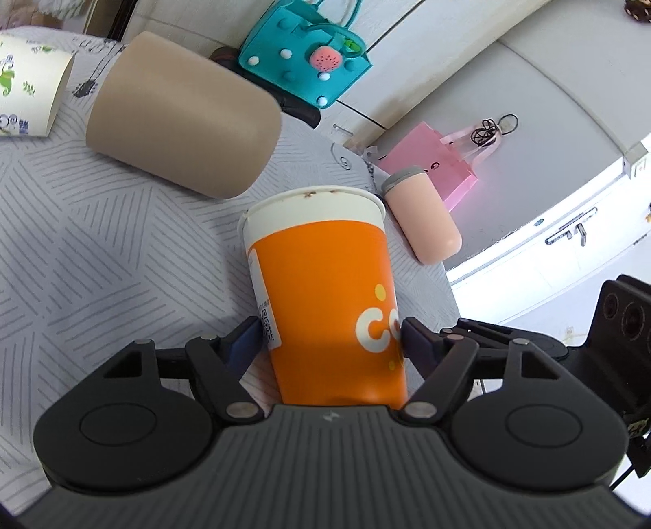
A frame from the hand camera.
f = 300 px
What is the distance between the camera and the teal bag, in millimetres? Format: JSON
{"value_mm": 614}

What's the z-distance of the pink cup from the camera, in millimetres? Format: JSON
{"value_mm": 330}

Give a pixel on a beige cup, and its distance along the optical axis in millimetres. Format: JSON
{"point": [183, 114], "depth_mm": 125}

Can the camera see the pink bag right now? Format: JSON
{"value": true}

